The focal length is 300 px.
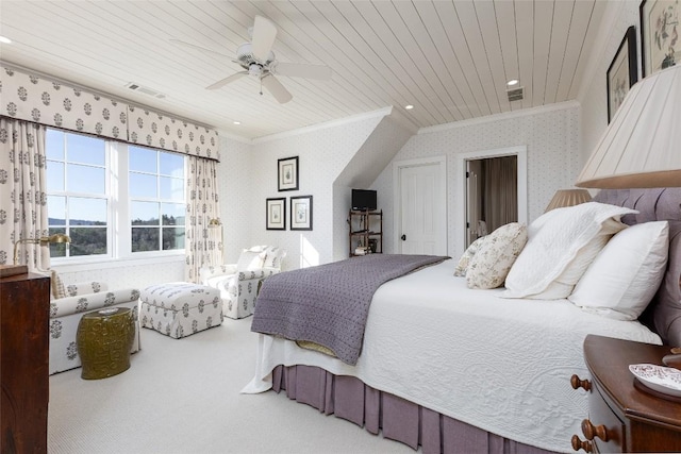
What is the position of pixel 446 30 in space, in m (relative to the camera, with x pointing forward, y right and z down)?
(2.42, 0.84, -1.56)

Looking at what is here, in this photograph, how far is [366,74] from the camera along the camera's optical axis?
313cm

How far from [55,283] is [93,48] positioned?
208 cm

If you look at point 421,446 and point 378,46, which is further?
point 378,46

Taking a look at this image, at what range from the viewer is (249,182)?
18.2 feet

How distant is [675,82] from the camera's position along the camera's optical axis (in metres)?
0.62

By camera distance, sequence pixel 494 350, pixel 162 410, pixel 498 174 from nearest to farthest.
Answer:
pixel 494 350 < pixel 162 410 < pixel 498 174

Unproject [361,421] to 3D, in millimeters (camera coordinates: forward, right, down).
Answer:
(1696, 116, 1084)

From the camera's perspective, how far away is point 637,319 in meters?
1.15

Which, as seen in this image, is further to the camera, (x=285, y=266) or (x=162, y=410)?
(x=285, y=266)

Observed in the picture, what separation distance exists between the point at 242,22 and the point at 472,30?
181 cm

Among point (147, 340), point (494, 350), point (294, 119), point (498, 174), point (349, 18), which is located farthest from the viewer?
point (498, 174)

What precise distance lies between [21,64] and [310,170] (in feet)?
10.8

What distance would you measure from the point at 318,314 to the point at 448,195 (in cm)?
349

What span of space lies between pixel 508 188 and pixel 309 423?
608 cm

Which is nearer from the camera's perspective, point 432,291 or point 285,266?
point 432,291

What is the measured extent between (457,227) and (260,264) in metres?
2.91

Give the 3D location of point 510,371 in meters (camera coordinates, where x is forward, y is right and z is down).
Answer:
(1.23, 0.68, 0.58)

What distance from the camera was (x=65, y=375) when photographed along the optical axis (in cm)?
231

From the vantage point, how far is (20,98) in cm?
297

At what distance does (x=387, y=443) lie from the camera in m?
1.58

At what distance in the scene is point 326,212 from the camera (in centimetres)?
468

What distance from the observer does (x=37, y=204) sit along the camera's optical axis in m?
3.16
